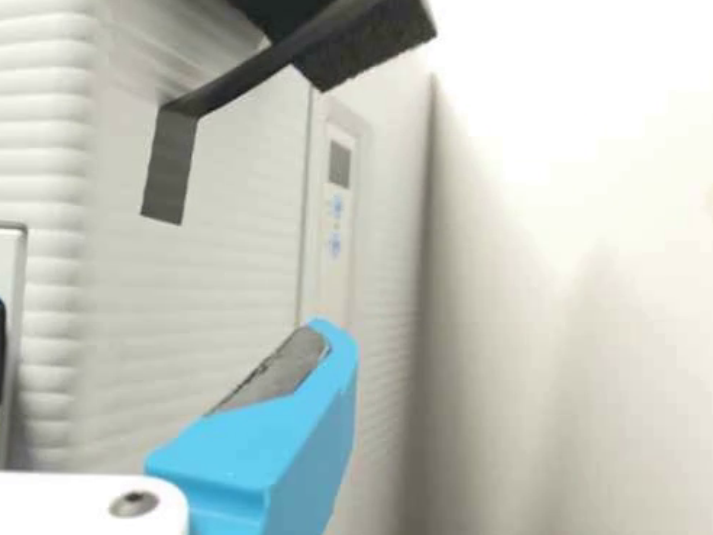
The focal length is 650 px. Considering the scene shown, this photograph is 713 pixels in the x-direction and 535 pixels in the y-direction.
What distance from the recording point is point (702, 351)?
303mm

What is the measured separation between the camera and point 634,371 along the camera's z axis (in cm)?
31.5

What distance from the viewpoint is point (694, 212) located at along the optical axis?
31.0 centimetres

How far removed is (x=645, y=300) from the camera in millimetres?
316

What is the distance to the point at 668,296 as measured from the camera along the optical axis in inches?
12.26

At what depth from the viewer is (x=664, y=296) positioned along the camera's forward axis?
1.025 feet

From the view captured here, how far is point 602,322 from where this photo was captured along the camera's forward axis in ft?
1.062

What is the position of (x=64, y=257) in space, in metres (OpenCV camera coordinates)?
(-0.049, -0.002, 0.108)

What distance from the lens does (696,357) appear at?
0.304m

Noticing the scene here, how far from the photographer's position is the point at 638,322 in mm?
316
